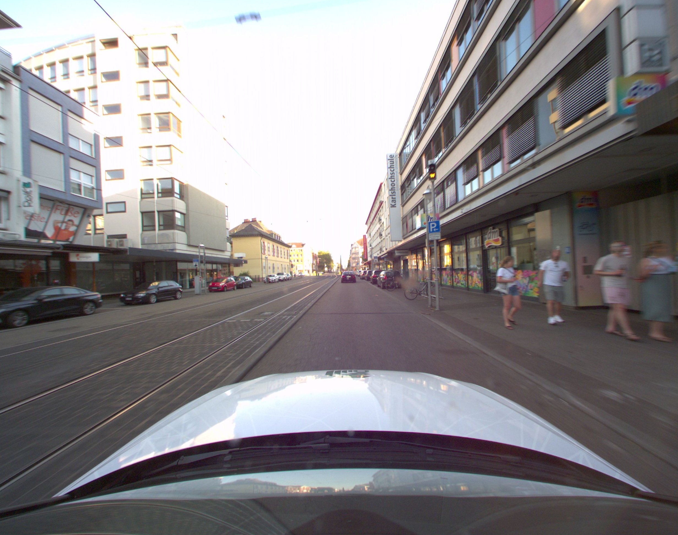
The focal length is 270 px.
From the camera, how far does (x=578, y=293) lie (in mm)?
7658

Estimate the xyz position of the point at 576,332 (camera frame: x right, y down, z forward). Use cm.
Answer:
(502, 135, 551)

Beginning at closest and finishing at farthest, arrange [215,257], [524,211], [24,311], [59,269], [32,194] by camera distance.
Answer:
[524,211]
[24,311]
[32,194]
[59,269]
[215,257]

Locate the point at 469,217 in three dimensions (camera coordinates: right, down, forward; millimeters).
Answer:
(5656, -2104, 11377)

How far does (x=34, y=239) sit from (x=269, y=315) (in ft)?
55.9

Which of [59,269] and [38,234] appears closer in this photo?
[38,234]

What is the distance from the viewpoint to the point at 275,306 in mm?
11977

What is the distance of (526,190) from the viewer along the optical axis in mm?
7487

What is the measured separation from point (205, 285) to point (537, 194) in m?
24.4

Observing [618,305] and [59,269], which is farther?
[59,269]

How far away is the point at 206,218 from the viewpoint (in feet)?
104

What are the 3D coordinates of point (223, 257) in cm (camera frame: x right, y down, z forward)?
(-1566, -136, 3672)

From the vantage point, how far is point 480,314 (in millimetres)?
8091

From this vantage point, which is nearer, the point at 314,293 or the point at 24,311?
the point at 24,311

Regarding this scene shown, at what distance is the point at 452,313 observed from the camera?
8510 millimetres

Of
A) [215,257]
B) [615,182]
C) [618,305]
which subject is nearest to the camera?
[618,305]

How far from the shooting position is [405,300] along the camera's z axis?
12771 millimetres

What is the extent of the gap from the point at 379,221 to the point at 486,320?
43402 millimetres

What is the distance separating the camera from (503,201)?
28.3ft

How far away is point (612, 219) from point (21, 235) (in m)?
24.6

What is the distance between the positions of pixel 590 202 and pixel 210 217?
34257 millimetres

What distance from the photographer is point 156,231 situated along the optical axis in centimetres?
2644

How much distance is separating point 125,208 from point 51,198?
12.1 metres
